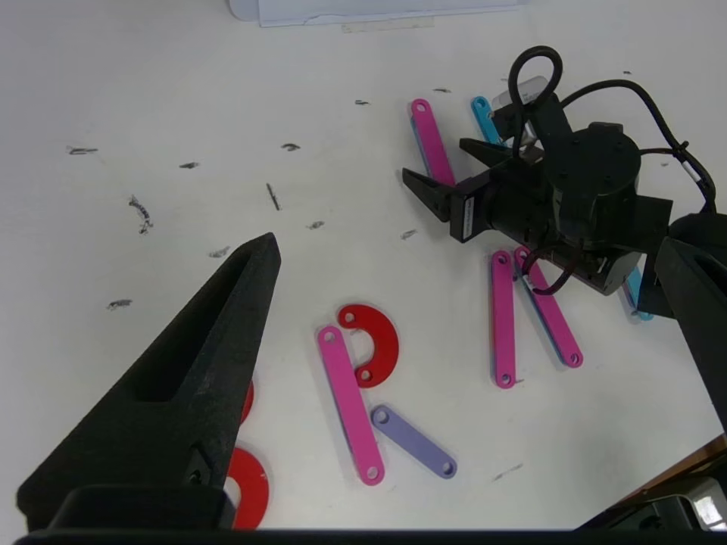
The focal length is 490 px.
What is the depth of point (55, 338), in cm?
34.3
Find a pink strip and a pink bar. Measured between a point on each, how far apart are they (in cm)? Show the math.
Pink strip: pixel (335, 356), depth ≈ 39.6 cm
Pink bar: pixel (503, 315), depth ≈ 45.9 cm
Difference across the image ≈ 14.9 cm
Depth difference = 45.9 - 39.6 = 6.3 cm
Straight-line distance = √(difference across the image² + depth difference²) = √(14.9² + 6.3²) = 16.2 cm
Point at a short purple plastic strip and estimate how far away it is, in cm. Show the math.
Position in the image: (395, 428)
Edge pixels: (372, 410), (454, 474)
Size in pixels = √((454 - 372)² + (474 - 410)²) = 104 px
Physical size ≈ 9.0 cm
Depth = focal length · physical size / size in pixels = 490 · 9.0 / 104 = 42.4 cm
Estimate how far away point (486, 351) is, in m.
0.457
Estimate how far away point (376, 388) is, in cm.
41.3
